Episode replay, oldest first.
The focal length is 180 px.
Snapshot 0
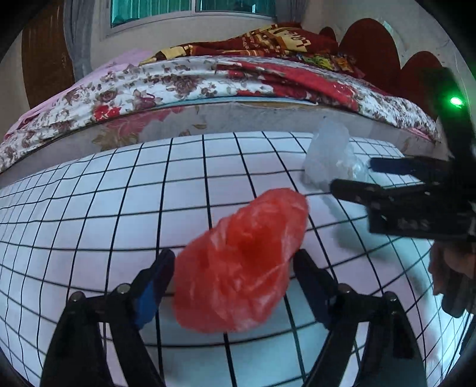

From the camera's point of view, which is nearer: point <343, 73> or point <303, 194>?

Point <303, 194>.

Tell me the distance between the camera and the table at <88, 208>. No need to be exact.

156 mm.

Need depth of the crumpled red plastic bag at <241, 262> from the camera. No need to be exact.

74 mm.

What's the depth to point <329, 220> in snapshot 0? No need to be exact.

156 mm.

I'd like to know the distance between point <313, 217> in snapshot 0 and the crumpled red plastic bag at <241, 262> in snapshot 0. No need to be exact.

113 mm.

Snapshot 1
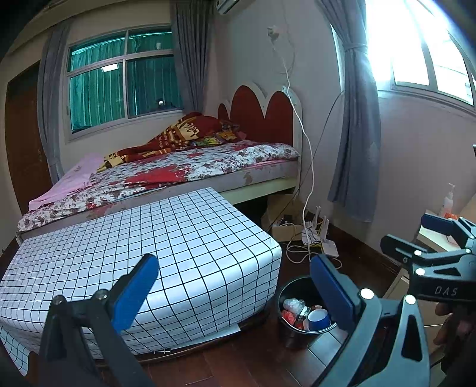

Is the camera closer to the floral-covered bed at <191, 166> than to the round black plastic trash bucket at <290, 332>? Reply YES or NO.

NO.

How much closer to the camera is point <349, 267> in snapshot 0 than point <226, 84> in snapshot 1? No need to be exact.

1752 mm.

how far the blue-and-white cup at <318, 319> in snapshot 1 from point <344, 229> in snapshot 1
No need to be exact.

770 mm.

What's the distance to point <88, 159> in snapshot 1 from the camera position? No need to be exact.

1477 mm.

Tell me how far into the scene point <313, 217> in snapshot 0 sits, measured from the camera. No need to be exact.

159 mm.

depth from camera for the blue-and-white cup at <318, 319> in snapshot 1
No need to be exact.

449 mm.

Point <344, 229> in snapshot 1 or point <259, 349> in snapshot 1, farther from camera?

Point <344, 229> in snapshot 1.

